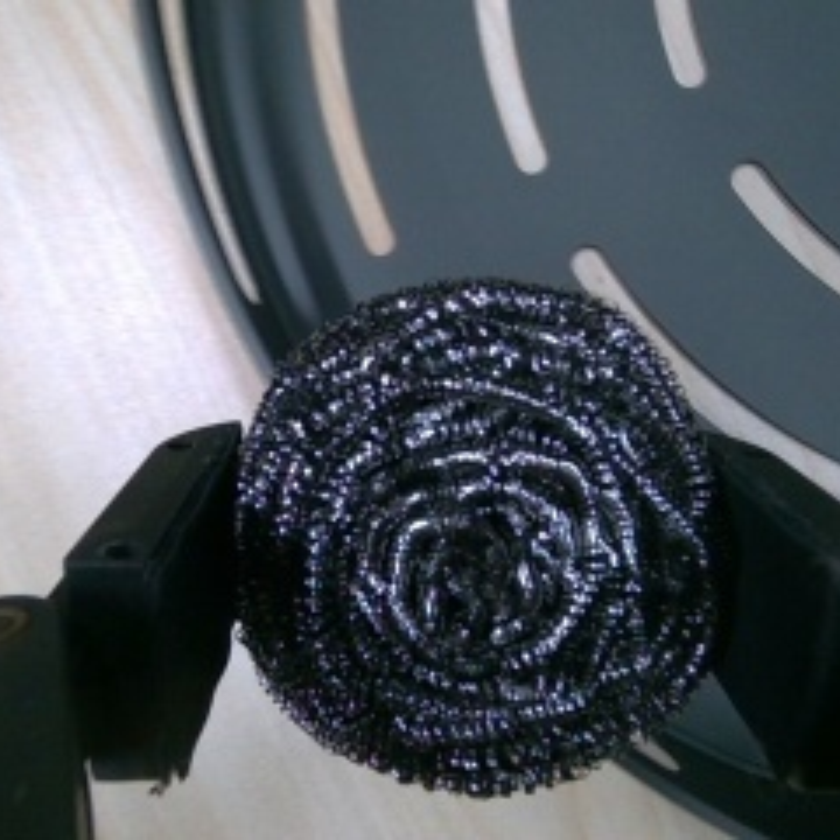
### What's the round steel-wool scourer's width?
Approximately 1.8 inches.

